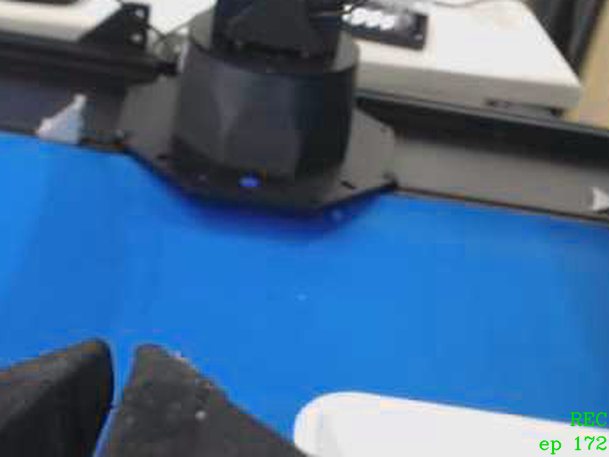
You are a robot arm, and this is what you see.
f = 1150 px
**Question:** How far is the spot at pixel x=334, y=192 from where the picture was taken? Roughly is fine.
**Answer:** The distance between the lens and the spot at pixel x=334, y=192 is 78 cm.

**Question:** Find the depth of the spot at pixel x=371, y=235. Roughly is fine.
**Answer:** The spot at pixel x=371, y=235 appears at a camera distance of 77 cm.

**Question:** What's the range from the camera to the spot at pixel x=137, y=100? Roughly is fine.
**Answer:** The spot at pixel x=137, y=100 sits 86 cm from the camera.

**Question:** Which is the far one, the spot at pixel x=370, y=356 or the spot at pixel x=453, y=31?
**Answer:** For the spot at pixel x=370, y=356 versus the spot at pixel x=453, y=31, the deeper object is the spot at pixel x=453, y=31.

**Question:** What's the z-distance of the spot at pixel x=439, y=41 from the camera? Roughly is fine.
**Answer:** In this image, the depth of the spot at pixel x=439, y=41 is roughly 127 cm.

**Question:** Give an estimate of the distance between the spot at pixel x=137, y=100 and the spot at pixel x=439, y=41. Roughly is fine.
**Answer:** The vector from the spot at pixel x=137, y=100 to the spot at pixel x=439, y=41 has a length of 50 cm.

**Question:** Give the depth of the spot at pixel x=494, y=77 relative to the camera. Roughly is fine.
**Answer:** From the lens, the spot at pixel x=494, y=77 is about 122 cm away.

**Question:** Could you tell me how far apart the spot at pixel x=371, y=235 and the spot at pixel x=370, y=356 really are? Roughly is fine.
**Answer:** The straight-line distance between the spot at pixel x=371, y=235 and the spot at pixel x=370, y=356 is 14 cm.

